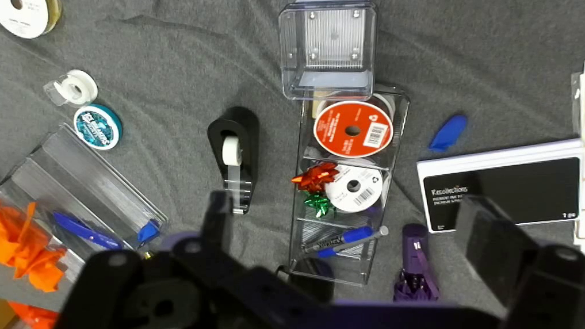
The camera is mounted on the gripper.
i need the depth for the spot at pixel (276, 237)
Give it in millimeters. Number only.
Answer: 747
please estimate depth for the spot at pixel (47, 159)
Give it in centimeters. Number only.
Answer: 72.8
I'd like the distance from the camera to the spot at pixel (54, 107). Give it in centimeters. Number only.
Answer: 67.3
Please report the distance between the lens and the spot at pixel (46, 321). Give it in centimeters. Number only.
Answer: 175.6
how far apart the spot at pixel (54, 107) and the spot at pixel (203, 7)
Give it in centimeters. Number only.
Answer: 32.2
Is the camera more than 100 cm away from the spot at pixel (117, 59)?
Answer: No.
